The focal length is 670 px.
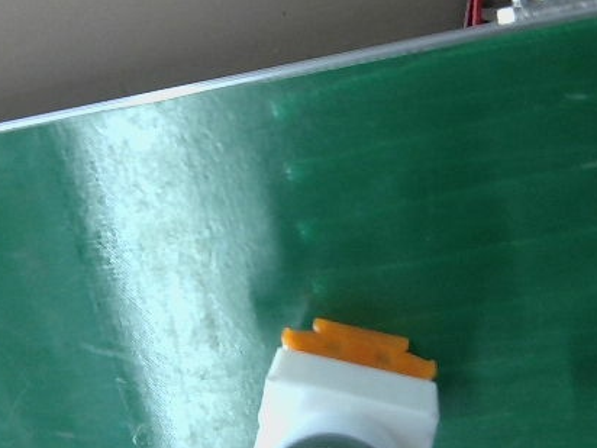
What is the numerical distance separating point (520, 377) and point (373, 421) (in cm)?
3.9

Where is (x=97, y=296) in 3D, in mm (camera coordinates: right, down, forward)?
(-54, 20, 180)

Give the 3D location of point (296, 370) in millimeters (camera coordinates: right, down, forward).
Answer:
(-1, 35, 159)

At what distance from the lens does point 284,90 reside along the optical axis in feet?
0.510

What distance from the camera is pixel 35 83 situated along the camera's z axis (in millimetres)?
240

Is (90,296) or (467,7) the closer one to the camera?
(90,296)

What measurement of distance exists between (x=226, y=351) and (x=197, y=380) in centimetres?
1.3

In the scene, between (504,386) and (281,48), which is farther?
(281,48)

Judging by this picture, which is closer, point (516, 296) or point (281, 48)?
point (516, 296)

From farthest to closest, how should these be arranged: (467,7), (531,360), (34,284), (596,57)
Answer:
1. (467,7)
2. (34,284)
3. (531,360)
4. (596,57)

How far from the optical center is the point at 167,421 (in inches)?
7.33

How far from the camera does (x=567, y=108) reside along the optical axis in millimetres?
145

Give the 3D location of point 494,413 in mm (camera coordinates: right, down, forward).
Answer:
(49, 47, 167)

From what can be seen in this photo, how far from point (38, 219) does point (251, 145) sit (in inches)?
2.47

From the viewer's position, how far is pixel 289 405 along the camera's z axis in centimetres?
15.6

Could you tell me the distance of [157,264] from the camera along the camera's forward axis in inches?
6.86

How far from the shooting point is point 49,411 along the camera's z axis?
193mm

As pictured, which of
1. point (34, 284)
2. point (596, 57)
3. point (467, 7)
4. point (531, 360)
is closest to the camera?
point (596, 57)

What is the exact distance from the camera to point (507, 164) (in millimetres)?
151

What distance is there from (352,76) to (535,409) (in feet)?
0.303

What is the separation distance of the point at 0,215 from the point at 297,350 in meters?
0.088

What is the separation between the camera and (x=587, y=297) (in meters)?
0.156

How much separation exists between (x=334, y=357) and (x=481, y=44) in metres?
0.080
